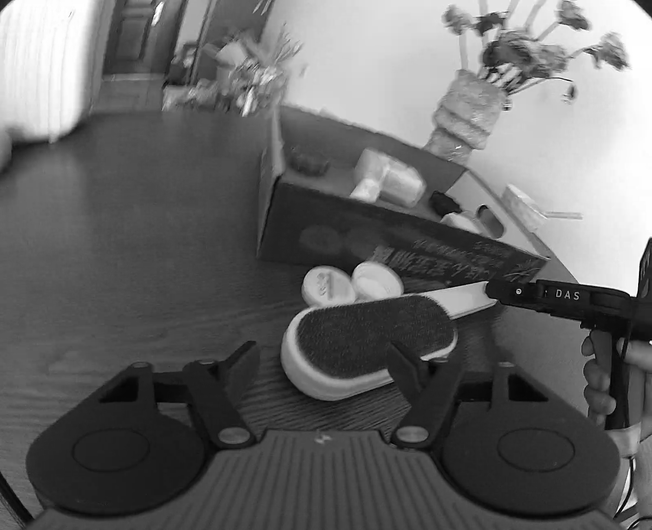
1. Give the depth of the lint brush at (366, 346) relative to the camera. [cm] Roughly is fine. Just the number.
17
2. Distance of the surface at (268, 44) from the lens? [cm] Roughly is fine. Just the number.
202
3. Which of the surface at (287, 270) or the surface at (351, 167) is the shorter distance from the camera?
surface at (287, 270)
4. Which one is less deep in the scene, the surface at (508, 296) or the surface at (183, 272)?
surface at (183, 272)
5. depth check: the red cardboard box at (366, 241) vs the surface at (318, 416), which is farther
red cardboard box at (366, 241)
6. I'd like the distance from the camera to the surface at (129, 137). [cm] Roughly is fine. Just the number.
31
